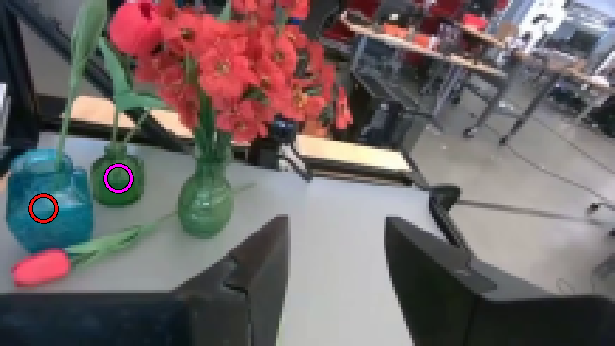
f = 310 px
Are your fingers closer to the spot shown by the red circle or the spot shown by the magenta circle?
the spot shown by the red circle

